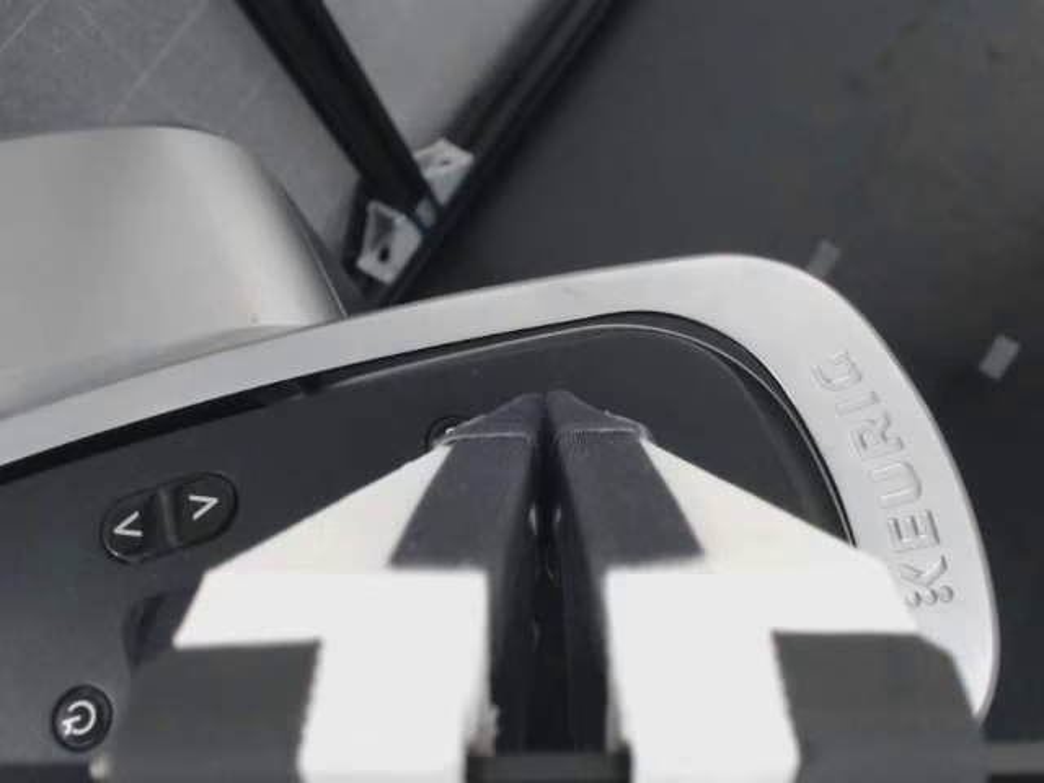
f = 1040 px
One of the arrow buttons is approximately 11 millimetres in width.
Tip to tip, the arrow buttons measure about 22 millimetres.
